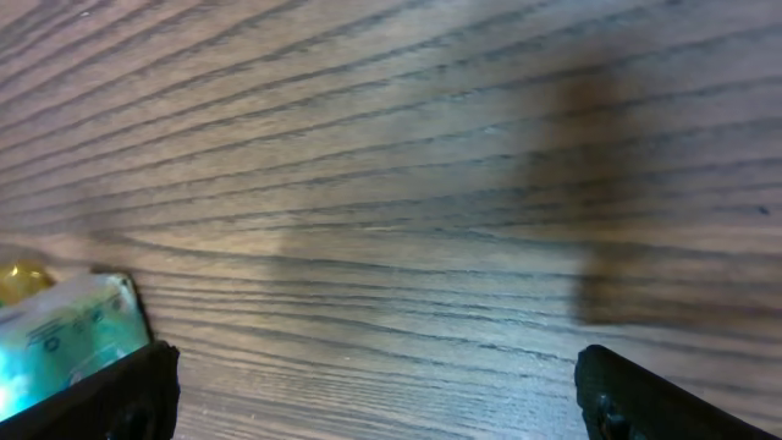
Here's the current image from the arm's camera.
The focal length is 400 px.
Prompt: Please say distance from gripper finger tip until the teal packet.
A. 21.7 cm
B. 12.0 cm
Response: B

